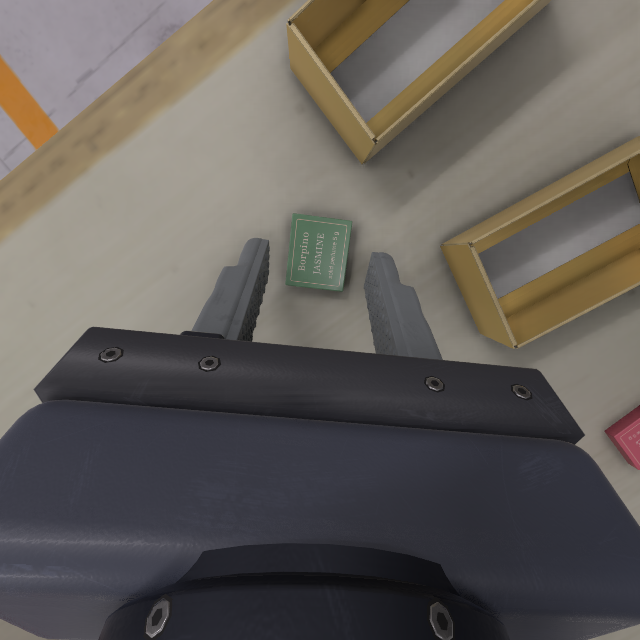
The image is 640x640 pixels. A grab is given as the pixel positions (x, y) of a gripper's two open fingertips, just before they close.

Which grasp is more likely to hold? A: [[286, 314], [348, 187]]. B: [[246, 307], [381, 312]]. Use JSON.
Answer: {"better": "A", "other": "misses"}

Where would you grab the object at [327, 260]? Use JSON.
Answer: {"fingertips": [[268, 250], [367, 257]]}

